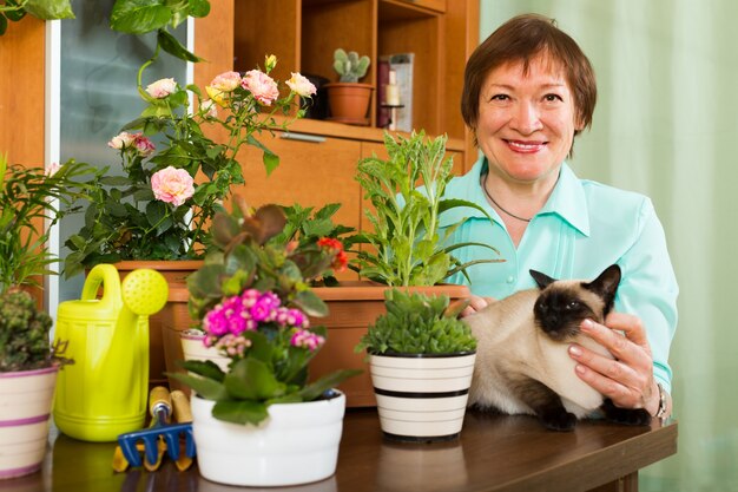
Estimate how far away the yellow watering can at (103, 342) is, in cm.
99.2
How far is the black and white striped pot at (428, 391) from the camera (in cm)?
98.5
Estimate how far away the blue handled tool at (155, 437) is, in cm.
88.2
